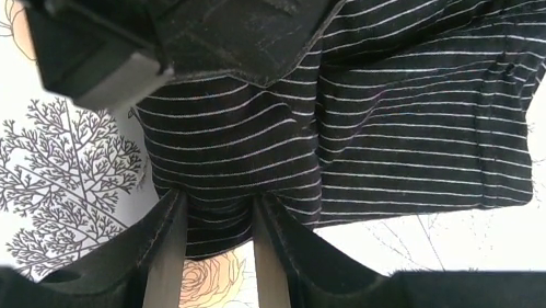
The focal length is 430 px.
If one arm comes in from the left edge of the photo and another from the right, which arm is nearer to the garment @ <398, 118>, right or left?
Right
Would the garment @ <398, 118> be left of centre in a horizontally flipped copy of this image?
Yes
